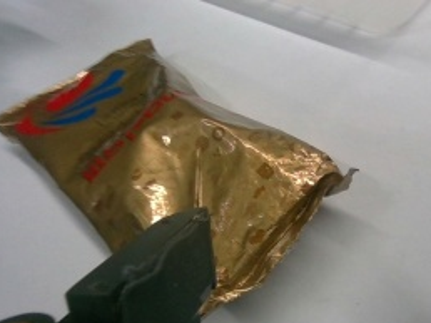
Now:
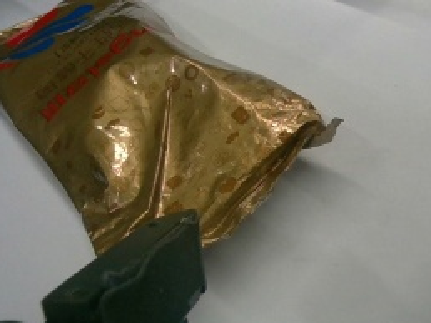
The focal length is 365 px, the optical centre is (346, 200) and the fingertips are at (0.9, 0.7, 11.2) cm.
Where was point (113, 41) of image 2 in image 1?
[147, 107]
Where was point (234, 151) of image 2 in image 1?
[261, 204]
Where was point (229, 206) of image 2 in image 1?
[259, 255]
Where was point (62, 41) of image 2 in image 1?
[103, 110]
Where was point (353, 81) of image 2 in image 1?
[362, 127]
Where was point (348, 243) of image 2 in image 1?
[368, 283]
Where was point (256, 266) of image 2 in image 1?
[285, 309]
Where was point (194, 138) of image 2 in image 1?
[224, 193]
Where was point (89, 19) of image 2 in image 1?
[124, 87]
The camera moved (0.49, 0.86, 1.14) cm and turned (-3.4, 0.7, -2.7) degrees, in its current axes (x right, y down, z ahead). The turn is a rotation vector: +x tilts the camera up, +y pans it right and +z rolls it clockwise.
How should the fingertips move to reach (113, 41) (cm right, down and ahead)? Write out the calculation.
Match in image 1: (147, 107)
Lens distortion: small
With the camera's turn undone = (147, 107) rotated by (3.4, -0.7, 2.7) degrees = (143, 73)
Disparity in y = 73 - 41 = 32 px
Pixels from centre = 73 - 200 = -127 px
Depth = (focal length · move down - pixels from centre · move ahead) / disparity = (365 · 0.86 - (-127) · 1.14) / 32 = (313.9 - (-144.78)) / 32 = 458.68 / 32 = 14.3 cm
Right of the camera = (x - centre x) · depth / focal length = (113 - 346) · 14.3 / 365 = -9.1 cm
Down from the camera = (y - centre y) · depth / focal length = (41 - 200) · 14.3 / 365 = -6.2 cm
From the fingertips = (right, down, depth) - fingertips = (-9.1, -6.2, 14.3) - (0.9, 0.7, 11.2) = (-10.0, -6.9, 3.1) cm
If I closed now, would that point be between the fingertips? no
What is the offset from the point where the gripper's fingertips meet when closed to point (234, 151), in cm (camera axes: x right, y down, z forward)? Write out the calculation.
Match in image 1: (261, 204)
Lens distortion: small
With the camera's turn undone = (261, 204) rotated by (3.4, -0.7, 2.7) degrees = (257, 178)
Disparity in y = 178 - 151 = 27 px
Pixels from centre = 178 - 200 = -22 px
Depth = (focal length · move down - pixels from centre · move ahead) / disparity = (365 · 0.86 - (-22) · 1.14) / 27 = (313.9 - (-25.08)) / 27 = 338.98 / 27 = 12.6 cm
Right of the camera = (x - centre x) · depth / focal length = (234 - 346) · 12.6 / 365 = -3.9 cm
Down from the camera = (y - centre y) · depth / focal length = (151 - 200) · 12.6 / 365 = -1.7 cm
From the fingertips = (right, down, depth) - fingertips = (-3.9, -1.7, 12.6) - (0.9, 0.7, 11.2) = (-4.8, -2.4, 1.4) cm
If I closed now, would that point be between the fingertips? no
